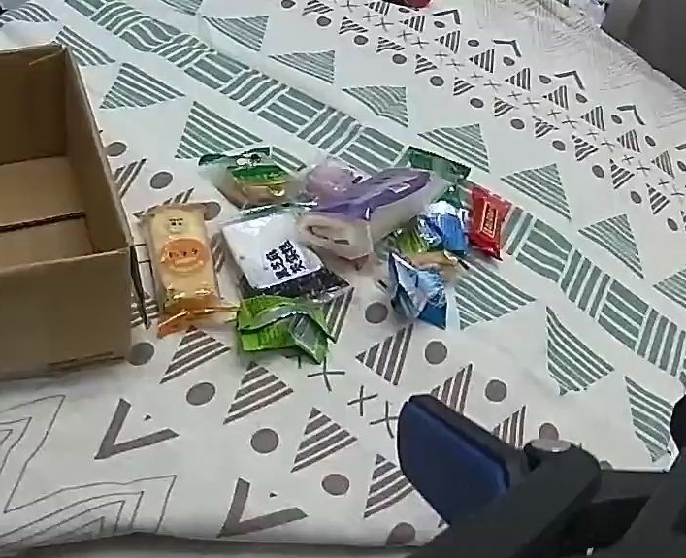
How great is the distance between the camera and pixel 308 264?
46.2 cm

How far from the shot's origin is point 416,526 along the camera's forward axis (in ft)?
1.233

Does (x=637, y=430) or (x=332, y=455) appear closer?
(x=332, y=455)

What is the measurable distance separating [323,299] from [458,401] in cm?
10.8

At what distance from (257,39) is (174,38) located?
85 mm

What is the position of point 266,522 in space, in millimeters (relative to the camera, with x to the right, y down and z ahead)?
(-34, 120, 342)

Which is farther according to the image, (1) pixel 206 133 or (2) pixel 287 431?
(1) pixel 206 133

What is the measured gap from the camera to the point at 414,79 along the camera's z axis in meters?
0.716

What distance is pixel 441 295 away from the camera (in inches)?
18.64

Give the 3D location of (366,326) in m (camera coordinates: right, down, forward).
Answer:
(0.015, 0.030, 0.467)

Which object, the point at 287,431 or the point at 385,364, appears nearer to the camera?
the point at 287,431

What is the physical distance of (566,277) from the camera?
0.563 metres

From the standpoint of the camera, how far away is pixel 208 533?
0.331m

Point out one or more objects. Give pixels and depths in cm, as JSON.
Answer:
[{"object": "green packet", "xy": [280, 327], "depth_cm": 41.9}, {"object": "patterned bedspread", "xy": [270, 434], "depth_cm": 39.8}, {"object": "orange packet", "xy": [184, 271], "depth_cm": 44.0}, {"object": "red packet", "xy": [487, 220], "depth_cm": 55.7}, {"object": "long purple-white packet", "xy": [370, 203], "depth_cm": 47.2}]

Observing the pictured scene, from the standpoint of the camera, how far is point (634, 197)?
674 mm

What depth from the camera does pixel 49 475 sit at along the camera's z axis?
1.091 ft

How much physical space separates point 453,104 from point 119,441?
477 mm

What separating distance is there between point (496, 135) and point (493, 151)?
3.1cm
